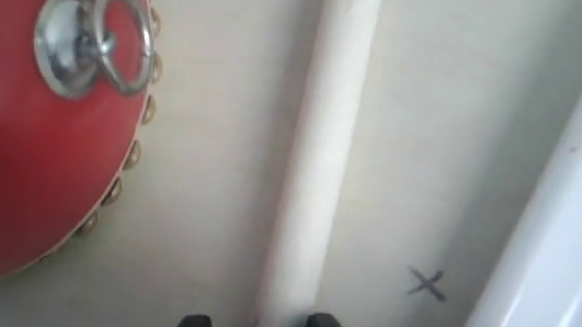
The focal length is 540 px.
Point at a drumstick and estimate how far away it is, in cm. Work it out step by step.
Position in the image: (329, 150)
Endpoints: (275, 221), (329, 234)
Span in the image = √((329 - 275)² + (234 - 221)²) = 56 px
True span ≈ 1.4 cm
Distance = focal length · true span / span in the image = 540 · 1.4 / 56 = 13.5 cm
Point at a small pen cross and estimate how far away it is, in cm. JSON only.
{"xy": [428, 284], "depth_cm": 13.1}
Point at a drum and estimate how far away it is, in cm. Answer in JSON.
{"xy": [7, 150], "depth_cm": 10.0}
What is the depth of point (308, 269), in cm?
13.1
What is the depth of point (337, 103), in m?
0.136
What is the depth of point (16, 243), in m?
0.122
